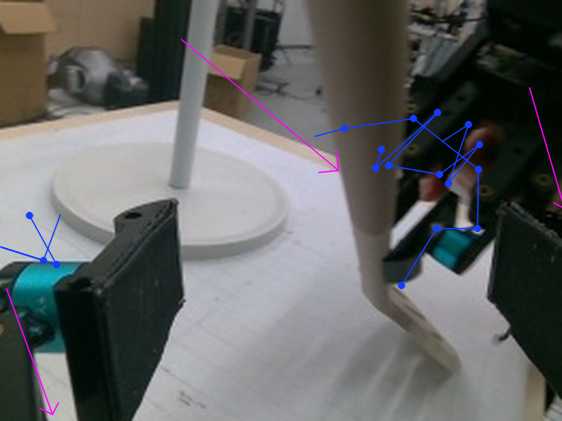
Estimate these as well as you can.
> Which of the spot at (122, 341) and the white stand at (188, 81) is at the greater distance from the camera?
The white stand at (188, 81) is the farther one.
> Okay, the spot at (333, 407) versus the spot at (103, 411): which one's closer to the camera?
The nearer one is the spot at (103, 411).
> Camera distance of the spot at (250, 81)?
The camera is 2809mm from the spot at (250, 81).
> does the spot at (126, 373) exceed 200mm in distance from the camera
no
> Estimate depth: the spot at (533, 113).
It's roughly 191mm from the lens.
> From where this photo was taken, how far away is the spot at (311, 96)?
3619mm.
